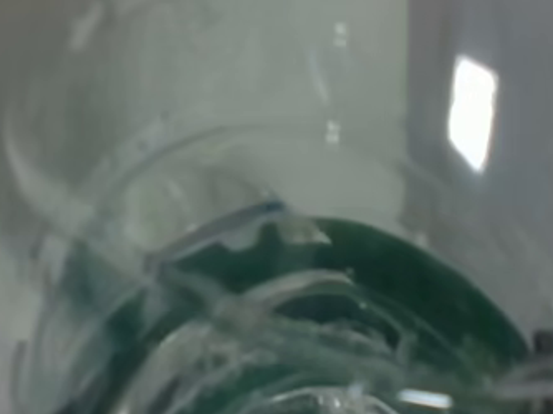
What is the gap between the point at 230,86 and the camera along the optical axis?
0.889ft

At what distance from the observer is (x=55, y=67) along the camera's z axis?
25.3 cm

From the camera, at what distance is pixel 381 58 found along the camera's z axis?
0.935ft

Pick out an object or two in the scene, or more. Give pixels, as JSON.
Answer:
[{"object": "clear bottle", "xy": [317, 330]}]

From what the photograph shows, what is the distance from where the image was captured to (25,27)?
9.81 inches
